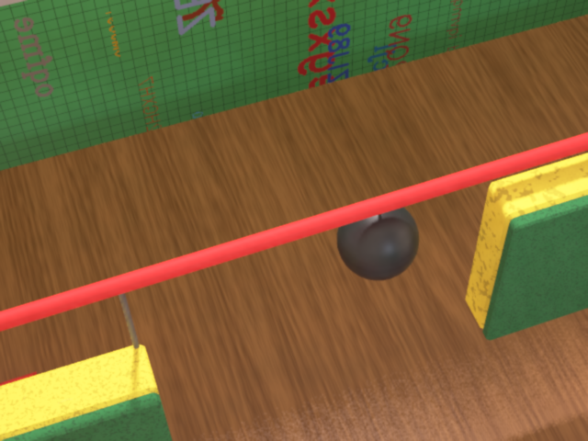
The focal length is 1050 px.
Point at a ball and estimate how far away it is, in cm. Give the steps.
Position in the image: (379, 244)
Endpoints: (342, 259), (418, 236)
Size in the image = √((418 - 342)² + (259 - 236)²) = 79 px
Real size ≈ 3.4 cm
Depth = focal length · real size / size in the image = 1050 · 3.4 / 79 = 45.2 cm
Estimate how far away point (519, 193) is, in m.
0.443
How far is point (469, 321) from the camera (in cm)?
61.1
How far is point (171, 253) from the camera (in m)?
0.643
